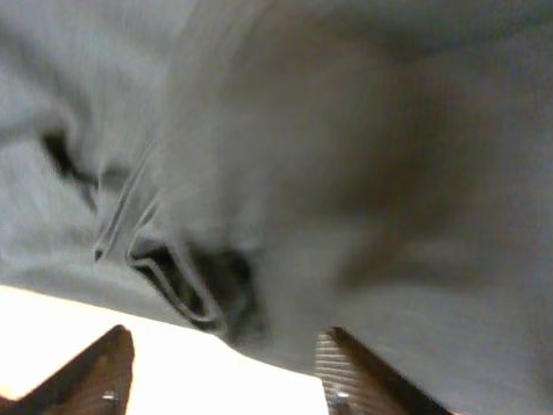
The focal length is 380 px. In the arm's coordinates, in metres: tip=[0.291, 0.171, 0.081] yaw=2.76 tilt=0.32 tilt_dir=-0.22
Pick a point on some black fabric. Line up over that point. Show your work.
Black fabric: at (266, 170)
Spot straight below the gripper: (286, 201)
Gap right in the image ≈ -0.009 m
Gap up in the image ≈ 0.014 m
Image right, in the arm's axes = (cos(yaw), sin(yaw)) = (cos(2.76), sin(2.76)) = (-0.928, 0.372)
Image up, in the arm's axes = (-sin(yaw), cos(yaw)) = (-0.372, -0.928)
Move = gap right * image right + gap up * image up = -0.009 * (-0.928, 0.372) + 0.014 * (-0.372, -0.928) = (0.003, -0.016) m
New position = tip + move = (0.291, 0.171) + (0.003, -0.016) = (0.294, 0.155) m
Distance to move = sqrt(0.003^2 + (-0.016)^2) = 0.016 m
Lined up before the move (within 0.02 m)? 0.016 < 0.02, so yes
